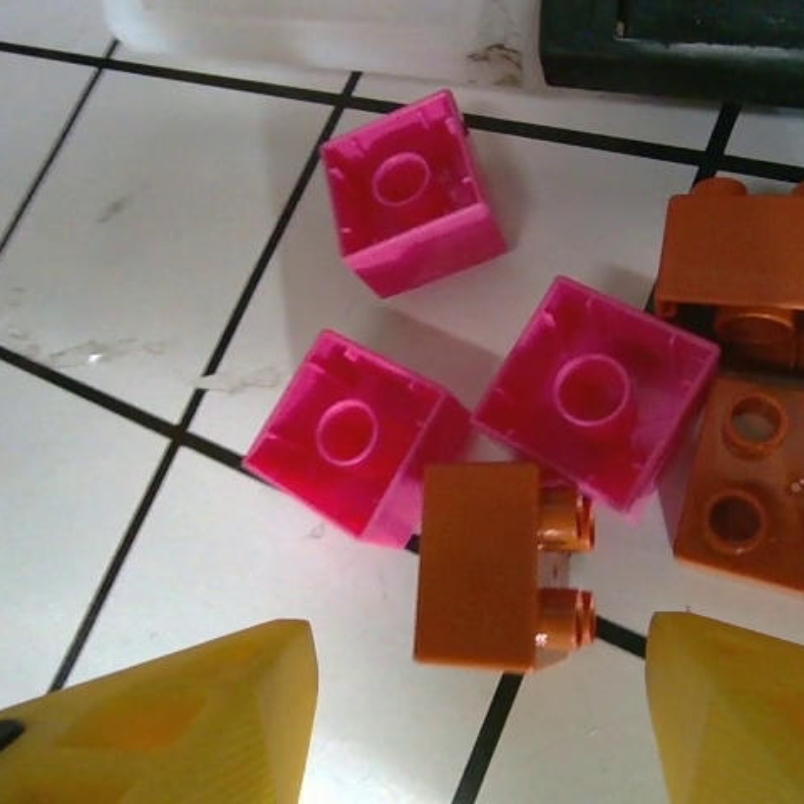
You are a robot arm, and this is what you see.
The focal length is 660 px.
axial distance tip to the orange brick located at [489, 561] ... 13 mm
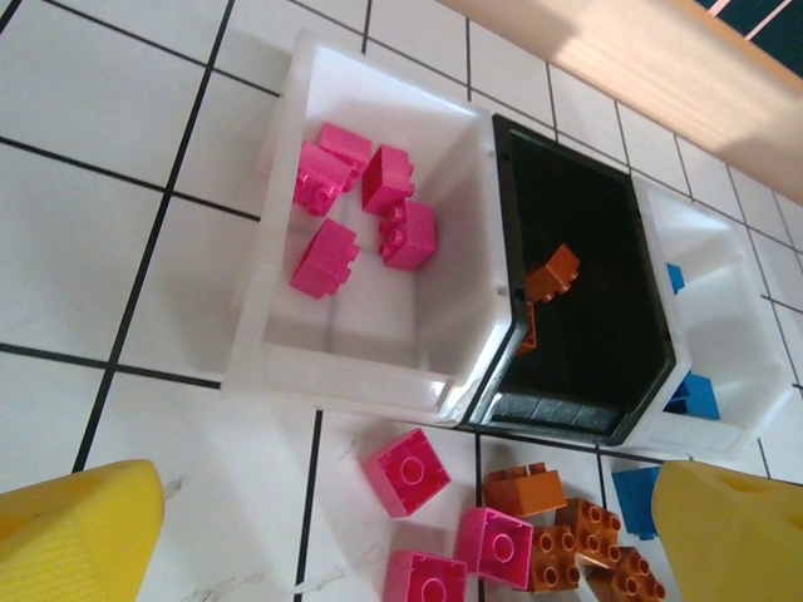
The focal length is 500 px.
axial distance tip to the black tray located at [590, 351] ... 219 mm
